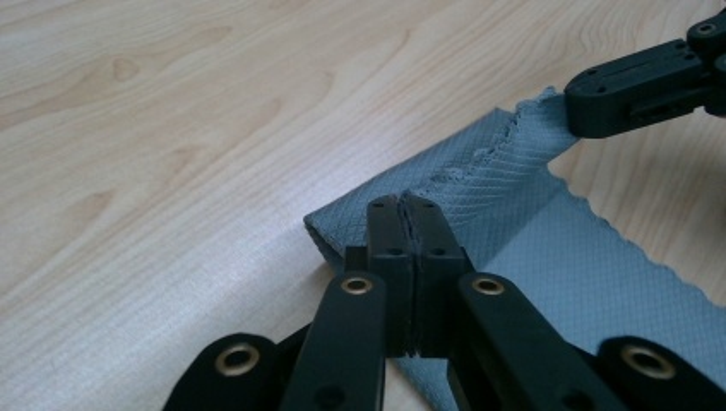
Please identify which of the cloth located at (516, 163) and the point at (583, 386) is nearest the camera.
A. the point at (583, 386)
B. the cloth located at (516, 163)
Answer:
A. the point at (583, 386)
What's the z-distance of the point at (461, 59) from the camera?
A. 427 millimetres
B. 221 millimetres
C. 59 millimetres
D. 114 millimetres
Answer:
B. 221 millimetres
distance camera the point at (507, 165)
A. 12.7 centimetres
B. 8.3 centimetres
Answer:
A. 12.7 centimetres
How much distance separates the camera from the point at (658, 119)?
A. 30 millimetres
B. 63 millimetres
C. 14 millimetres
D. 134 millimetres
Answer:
D. 134 millimetres
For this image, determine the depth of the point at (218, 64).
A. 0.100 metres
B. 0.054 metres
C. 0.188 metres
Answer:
C. 0.188 metres
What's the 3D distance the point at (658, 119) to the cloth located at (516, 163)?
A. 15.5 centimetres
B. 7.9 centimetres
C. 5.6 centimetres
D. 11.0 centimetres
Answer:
C. 5.6 centimetres
